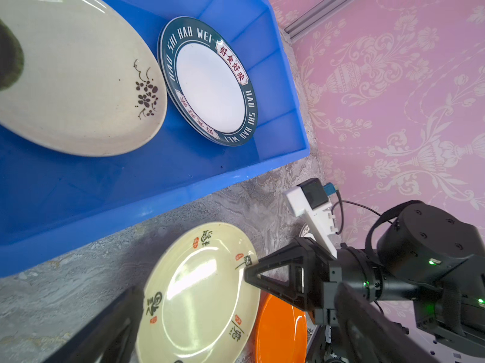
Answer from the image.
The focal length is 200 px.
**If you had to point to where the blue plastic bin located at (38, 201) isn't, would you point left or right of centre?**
right

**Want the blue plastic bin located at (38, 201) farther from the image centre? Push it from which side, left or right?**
right

